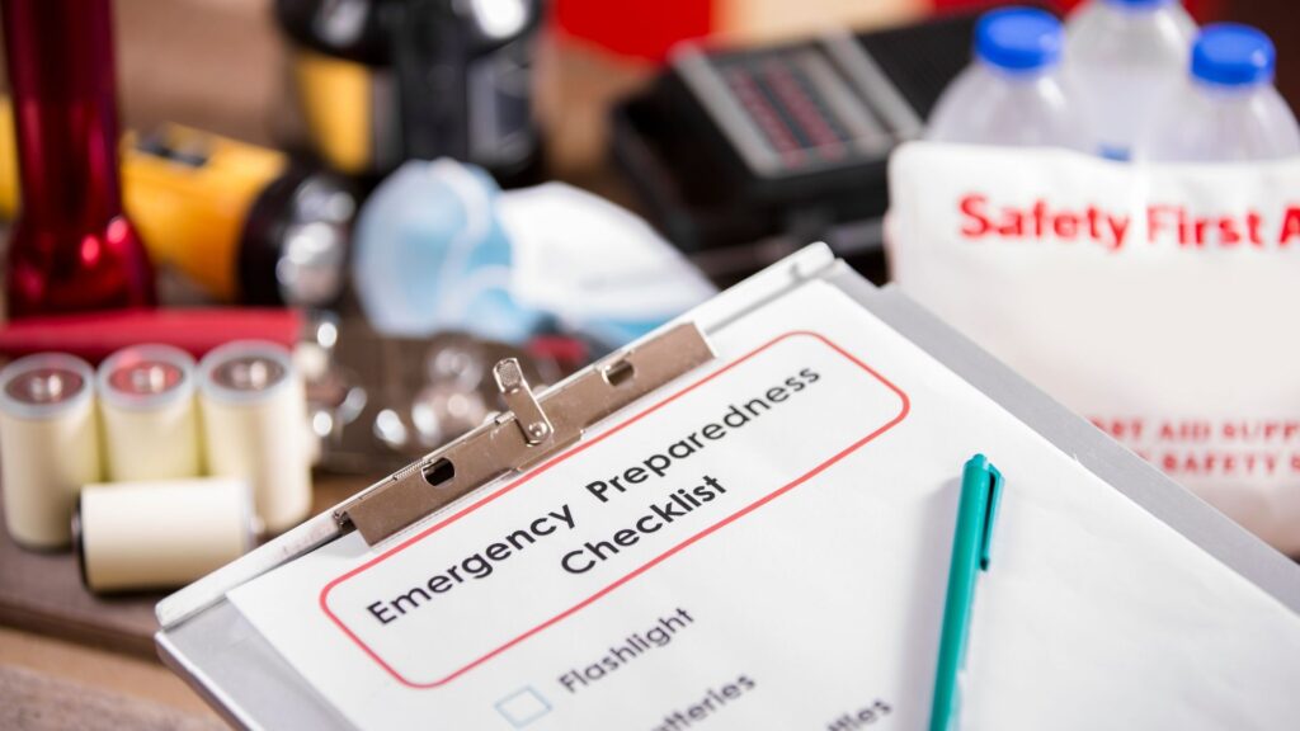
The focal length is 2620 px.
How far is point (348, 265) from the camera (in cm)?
103.5
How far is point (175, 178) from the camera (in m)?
1.024
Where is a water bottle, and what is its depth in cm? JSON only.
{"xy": [1012, 88], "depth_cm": 89.9}
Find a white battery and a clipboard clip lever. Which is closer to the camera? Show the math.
White battery: pixel (258, 427), depth: about 87.8 cm
Clipboard clip lever: pixel (524, 429), depth: about 71.0 cm
Depths: 71.0 < 87.8
Closer to the camera: clipboard clip lever
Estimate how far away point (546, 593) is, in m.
0.684
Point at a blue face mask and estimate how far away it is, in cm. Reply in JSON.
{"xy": [510, 262], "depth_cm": 102.4}
